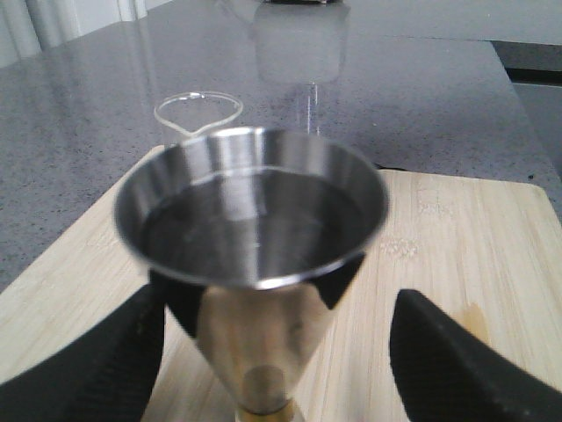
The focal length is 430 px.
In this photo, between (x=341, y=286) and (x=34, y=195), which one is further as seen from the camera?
(x=34, y=195)

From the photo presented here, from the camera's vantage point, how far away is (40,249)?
268 millimetres

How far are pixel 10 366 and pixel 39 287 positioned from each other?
0.145 ft

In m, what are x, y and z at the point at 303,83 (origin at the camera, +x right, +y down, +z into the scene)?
(0.026, -0.128, 0.509)

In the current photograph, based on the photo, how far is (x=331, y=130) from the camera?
0.402 meters

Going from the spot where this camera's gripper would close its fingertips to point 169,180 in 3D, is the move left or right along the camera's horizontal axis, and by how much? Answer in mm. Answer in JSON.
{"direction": "left", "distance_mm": 23}

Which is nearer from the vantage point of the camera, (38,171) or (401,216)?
(401,216)

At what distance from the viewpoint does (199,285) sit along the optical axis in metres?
0.061

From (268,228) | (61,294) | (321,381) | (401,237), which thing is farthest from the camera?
(401,237)

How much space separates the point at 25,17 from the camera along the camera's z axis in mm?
607

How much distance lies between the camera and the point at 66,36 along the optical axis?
69.0cm

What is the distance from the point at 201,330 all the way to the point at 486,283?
182 millimetres

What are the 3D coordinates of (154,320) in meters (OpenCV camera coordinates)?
(-0.030, 0.030, 0.103)

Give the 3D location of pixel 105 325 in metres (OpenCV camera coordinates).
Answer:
(-0.035, 0.026, 0.087)

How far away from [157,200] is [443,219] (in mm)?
207

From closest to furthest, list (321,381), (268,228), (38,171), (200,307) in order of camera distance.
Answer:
(200,307), (268,228), (321,381), (38,171)

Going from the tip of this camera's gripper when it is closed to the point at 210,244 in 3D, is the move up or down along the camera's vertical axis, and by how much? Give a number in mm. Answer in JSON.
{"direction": "up", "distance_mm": 22}

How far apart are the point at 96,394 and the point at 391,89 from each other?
0.472m

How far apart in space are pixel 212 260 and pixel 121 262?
6.05 inches

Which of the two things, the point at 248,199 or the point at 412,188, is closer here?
the point at 248,199

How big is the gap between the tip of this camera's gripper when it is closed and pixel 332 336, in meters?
0.080

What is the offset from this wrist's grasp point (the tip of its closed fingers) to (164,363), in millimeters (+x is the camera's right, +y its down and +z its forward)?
(-47, 36, 62)

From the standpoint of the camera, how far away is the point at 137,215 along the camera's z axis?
0.081 metres

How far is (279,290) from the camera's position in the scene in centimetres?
6.1

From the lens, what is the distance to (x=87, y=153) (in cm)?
37.0

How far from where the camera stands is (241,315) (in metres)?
0.066

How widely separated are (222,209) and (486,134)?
362 millimetres
